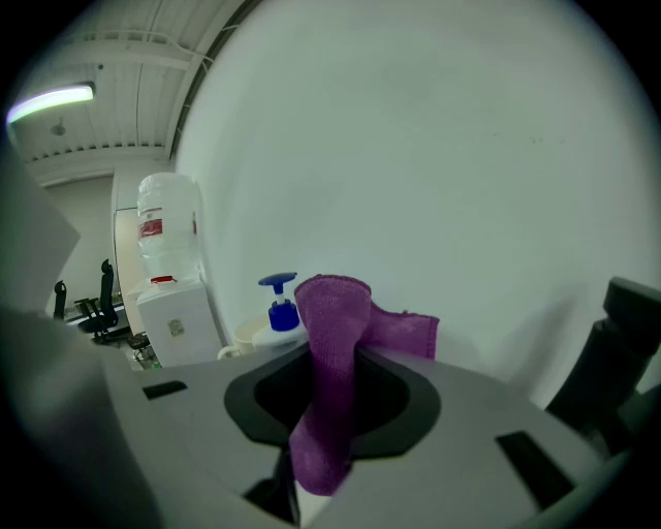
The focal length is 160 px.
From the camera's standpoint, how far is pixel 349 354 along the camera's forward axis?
0.084 metres

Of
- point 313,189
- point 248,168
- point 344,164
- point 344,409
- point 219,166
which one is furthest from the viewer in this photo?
point 219,166

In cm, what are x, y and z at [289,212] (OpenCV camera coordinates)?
(-5.6, -6.9, 19.7)

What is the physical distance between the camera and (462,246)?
98 mm

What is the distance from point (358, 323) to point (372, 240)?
0.256ft

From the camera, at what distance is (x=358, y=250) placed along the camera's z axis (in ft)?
0.492

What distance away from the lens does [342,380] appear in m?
0.078

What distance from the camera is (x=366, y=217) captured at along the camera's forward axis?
0.139m

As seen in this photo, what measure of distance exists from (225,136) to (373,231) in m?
0.471

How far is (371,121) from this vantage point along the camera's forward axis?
115mm

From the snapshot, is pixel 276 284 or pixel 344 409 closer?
pixel 344 409

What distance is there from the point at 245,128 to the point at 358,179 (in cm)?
30.2

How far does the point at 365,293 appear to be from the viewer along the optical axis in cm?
10.2

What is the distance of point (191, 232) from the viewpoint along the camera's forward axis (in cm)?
55.6

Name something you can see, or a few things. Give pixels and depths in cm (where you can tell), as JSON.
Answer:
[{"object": "cloth", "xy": [333, 393], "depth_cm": 7.6}, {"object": "clear bottle", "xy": [164, 232]}]

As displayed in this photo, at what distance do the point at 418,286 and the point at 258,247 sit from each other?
0.812 feet

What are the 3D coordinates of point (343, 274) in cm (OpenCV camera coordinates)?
(1.2, 1.1, 16.6)

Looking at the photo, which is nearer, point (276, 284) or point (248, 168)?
point (276, 284)
